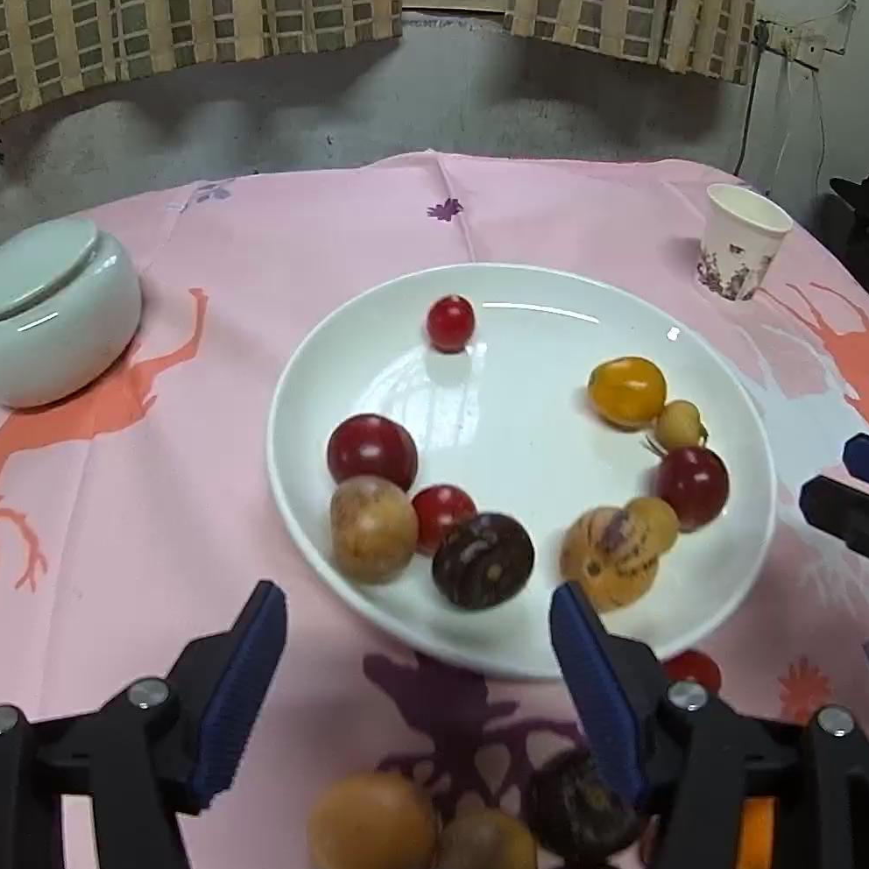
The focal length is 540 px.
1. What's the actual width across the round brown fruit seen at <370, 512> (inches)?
About 1.3 inches
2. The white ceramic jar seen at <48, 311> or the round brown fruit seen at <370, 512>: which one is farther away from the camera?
The white ceramic jar
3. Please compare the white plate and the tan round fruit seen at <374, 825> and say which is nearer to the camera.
The tan round fruit
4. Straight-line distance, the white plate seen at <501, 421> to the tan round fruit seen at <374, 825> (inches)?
About 8.1 inches
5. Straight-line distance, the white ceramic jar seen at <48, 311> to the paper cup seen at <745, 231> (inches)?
About 18.2 inches
